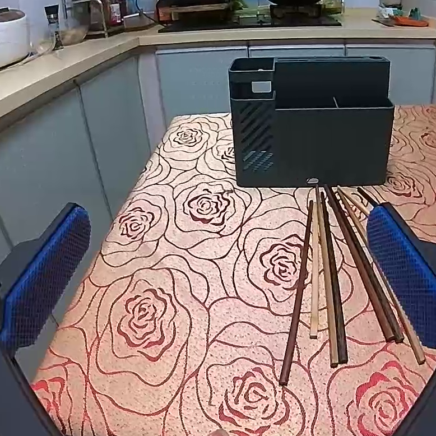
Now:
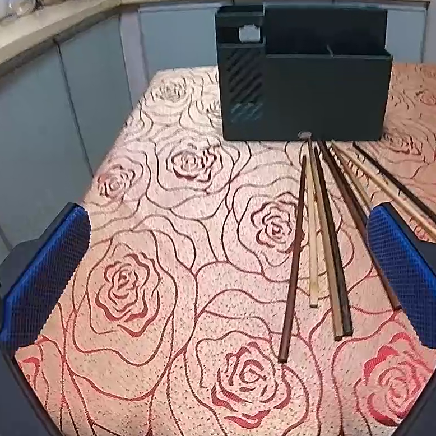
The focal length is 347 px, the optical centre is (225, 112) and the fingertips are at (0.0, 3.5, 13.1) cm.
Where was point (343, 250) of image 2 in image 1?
[343, 287]
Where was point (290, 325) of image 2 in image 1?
[291, 353]
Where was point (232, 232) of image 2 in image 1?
[242, 271]
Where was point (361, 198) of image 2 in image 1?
[362, 240]
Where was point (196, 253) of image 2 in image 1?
[210, 289]
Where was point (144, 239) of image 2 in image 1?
[163, 276]
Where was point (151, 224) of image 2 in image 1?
[169, 263]
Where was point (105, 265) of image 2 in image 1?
[126, 299]
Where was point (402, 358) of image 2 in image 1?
[391, 384]
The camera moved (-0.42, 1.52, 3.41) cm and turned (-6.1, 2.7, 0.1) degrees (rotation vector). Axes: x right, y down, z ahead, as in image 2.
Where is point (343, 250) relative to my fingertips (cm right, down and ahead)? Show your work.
Match in image 1: (343, 287)
Lens distortion: too large to triangulate
Estimated depth ≈ 26.8 cm
Right of the camera ≈ 10.1 cm
Down from the camera ≈ 11.8 cm
From the fingertips = (right, down, depth) - fingertips = (10.1, 11.8, 26.8) - (0.0, 3.5, 13.1) = (10.1, 8.3, 13.7) cm
Would closing now pinch that exact spot? no
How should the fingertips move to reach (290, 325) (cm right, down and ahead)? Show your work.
Match in image 1: (291, 353)
Lens distortion: too large to triangulate
Estimated depth ≈ 20.7 cm
Right of the camera ≈ 4.5 cm
Down from the camera ≈ 15.0 cm
From the fingertips = (right, down, depth) - fingertips = (4.5, 15.0, 20.7) - (0.0, 3.5, 13.1) = (4.5, 11.5, 7.6) cm
Would closing now pinch that exact spot? no
